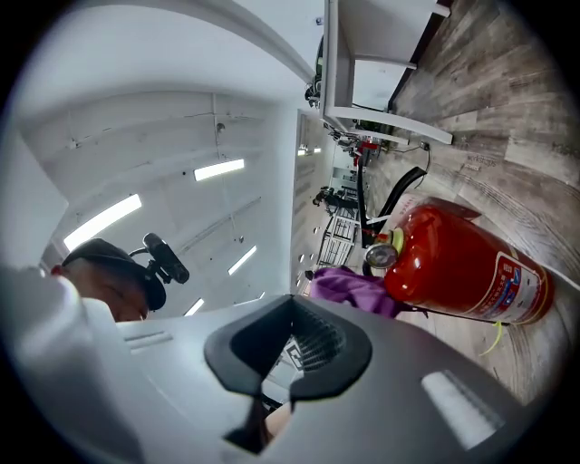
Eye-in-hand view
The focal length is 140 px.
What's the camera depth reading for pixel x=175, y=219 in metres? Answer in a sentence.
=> I'd say 2.3 m.
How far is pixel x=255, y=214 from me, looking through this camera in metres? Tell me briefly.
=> Around 4.7 m.
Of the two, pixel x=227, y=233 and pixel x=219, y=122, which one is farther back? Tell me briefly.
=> Probably pixel x=227, y=233.
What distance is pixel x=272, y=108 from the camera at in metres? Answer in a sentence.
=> The camera is 2.9 m from pixel x=272, y=108.
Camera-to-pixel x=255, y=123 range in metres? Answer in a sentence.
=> I'd say 3.0 m.
